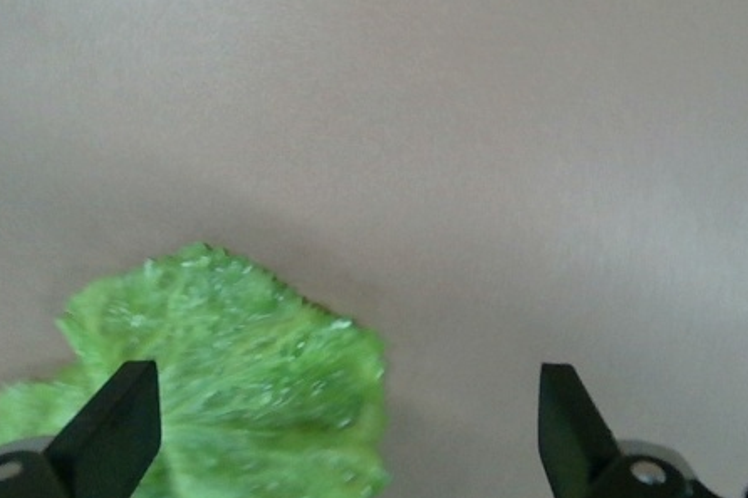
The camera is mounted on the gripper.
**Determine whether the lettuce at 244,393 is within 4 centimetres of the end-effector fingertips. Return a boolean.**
false

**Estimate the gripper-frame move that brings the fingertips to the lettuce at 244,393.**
left by 4.2 centimetres, down by 2.9 centimetres, forward by 6.4 centimetres

